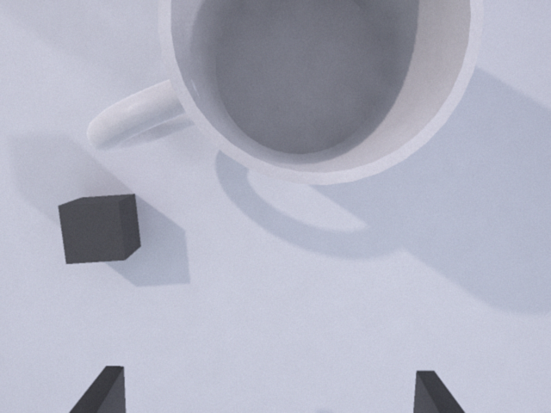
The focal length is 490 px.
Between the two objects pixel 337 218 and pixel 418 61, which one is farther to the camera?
pixel 337 218

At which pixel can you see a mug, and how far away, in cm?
(304, 82), 20.6 cm

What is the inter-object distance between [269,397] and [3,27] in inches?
7.91

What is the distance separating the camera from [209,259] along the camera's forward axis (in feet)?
0.727

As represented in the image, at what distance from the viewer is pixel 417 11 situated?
5.90 inches

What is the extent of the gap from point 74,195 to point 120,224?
3.7 centimetres

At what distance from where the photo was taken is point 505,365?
0.230 m

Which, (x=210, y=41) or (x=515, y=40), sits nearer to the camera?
(x=210, y=41)

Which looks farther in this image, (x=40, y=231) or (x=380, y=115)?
(x=40, y=231)

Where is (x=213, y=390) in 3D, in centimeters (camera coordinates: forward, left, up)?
(23.2, 2.9, -8.7)

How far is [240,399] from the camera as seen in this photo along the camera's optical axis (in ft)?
0.762

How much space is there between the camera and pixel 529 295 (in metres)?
0.225

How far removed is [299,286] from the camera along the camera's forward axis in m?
0.224

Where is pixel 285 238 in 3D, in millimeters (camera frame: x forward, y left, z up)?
(220, -4, -14)

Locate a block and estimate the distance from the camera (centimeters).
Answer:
[100, 228], 19.5 centimeters

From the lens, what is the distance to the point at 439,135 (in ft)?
0.701

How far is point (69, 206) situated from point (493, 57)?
0.186 m

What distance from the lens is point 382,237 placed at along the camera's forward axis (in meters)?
0.220

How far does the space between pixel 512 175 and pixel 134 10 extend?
6.99 inches
